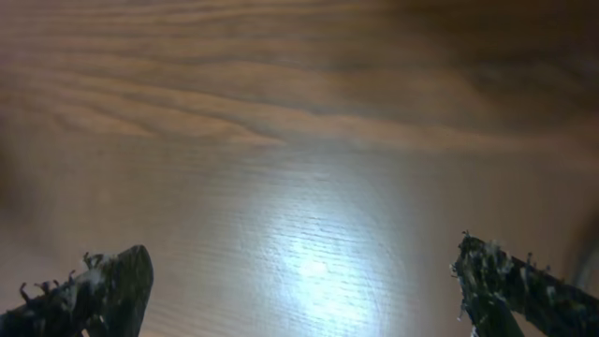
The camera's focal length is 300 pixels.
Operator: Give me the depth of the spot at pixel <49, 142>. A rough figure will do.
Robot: 265 millimetres
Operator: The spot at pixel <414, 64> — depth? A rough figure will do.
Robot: 167 millimetres
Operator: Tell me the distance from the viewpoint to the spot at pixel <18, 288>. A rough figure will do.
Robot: 321 millimetres
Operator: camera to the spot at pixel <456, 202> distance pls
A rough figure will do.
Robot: 173 millimetres
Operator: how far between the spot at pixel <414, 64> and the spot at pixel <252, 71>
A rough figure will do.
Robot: 98 millimetres
